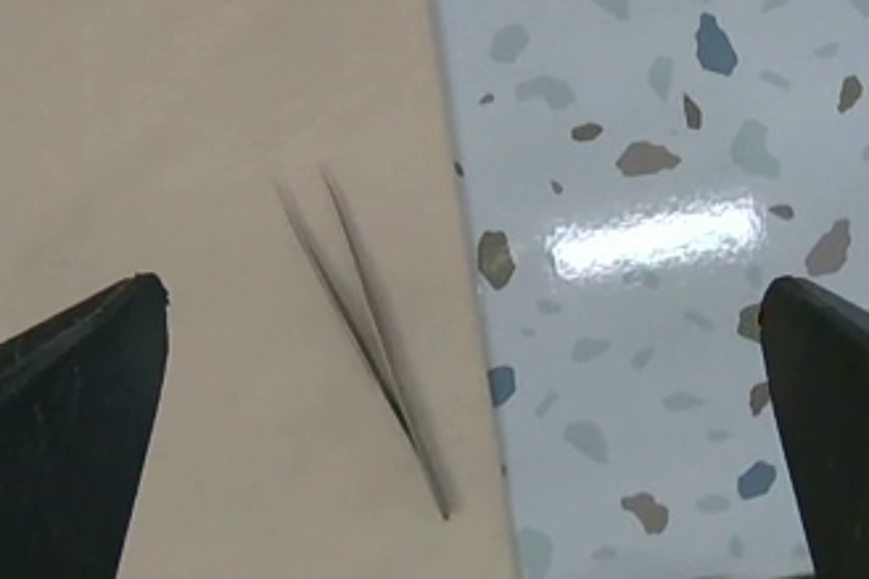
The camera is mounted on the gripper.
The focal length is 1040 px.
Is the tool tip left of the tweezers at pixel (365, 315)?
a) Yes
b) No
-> b
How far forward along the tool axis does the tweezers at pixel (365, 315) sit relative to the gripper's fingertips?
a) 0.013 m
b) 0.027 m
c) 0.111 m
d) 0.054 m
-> c
